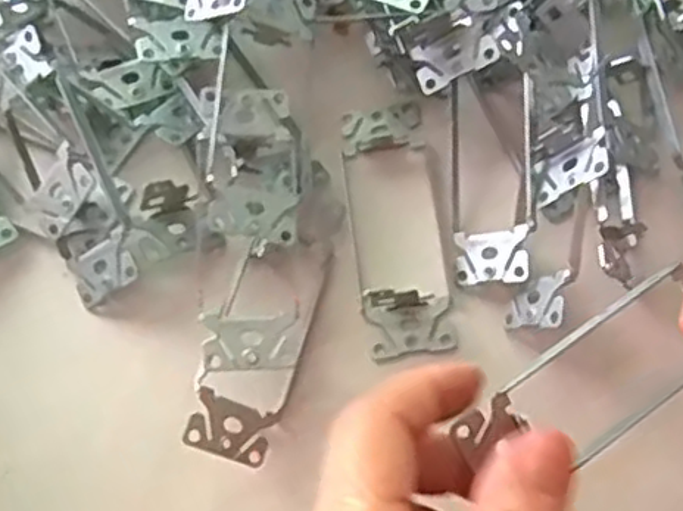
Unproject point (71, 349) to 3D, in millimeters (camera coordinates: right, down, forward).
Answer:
(-103, 36, 335)

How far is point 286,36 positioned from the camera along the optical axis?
0.344m

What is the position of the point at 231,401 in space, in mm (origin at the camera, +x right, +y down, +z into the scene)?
(-39, 52, 311)

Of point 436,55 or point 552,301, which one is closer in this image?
point 552,301

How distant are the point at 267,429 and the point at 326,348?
38 mm

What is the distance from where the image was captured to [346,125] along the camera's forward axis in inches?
14.16

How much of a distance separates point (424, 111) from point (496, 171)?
39mm

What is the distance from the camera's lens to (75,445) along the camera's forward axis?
32.4 centimetres

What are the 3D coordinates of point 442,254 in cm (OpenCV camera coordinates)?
(4.0, -0.1, 33.7)

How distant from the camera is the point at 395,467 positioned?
0.734ft

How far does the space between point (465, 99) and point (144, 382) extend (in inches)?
6.78

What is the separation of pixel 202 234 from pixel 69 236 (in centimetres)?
5.2

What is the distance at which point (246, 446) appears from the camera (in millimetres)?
312

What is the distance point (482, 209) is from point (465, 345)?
0.189 feet

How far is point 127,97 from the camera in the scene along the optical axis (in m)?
0.352

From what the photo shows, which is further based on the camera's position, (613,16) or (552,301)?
(613,16)

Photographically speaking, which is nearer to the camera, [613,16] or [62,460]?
[62,460]

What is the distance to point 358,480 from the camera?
217mm

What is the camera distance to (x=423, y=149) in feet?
1.160

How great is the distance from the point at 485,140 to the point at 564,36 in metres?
0.070

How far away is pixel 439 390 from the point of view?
25.0cm
